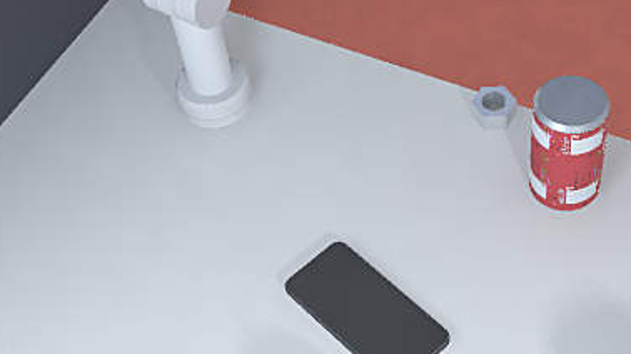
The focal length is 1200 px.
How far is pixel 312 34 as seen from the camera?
2.409 meters

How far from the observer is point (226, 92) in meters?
1.202

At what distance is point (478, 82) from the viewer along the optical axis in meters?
2.283

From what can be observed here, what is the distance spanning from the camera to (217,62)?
117.2cm

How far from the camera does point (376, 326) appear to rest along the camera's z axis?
1.050 m

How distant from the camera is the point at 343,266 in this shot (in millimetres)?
1093

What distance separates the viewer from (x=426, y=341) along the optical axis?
1036 mm

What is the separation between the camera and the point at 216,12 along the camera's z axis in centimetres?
111.7
